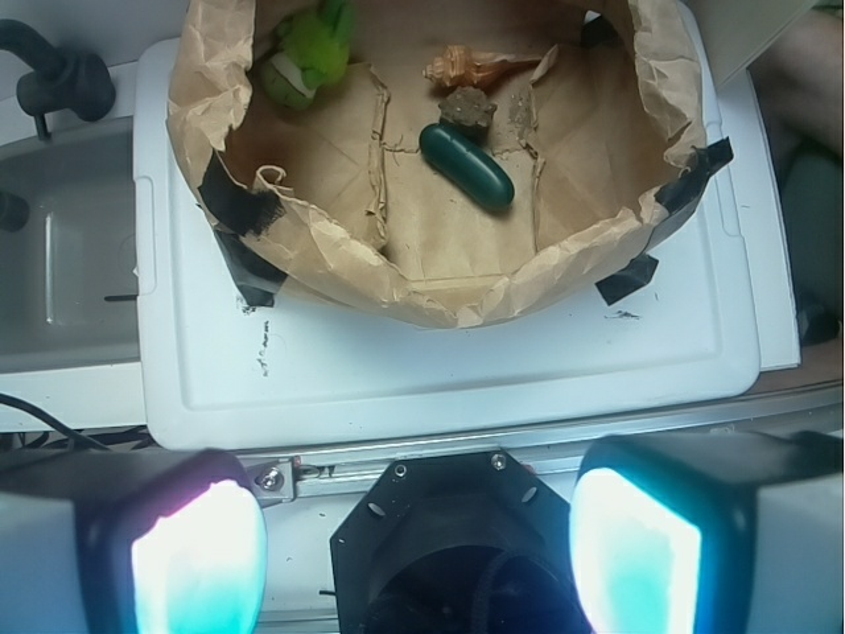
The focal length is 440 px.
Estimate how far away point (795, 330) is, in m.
0.27
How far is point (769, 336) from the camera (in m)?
0.27
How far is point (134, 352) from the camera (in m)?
0.30
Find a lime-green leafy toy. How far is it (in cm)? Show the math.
Pixel: (314, 36)
Edges: (278, 38), (346, 65)
Span in the image = √((346 − 278)² + (65 − 38)²) = 73 px
Physical span ≈ 4.5 cm
Depth = focal length × physical span ÷ span in the image = 440 × 4.5 ÷ 73 = 27.1 cm
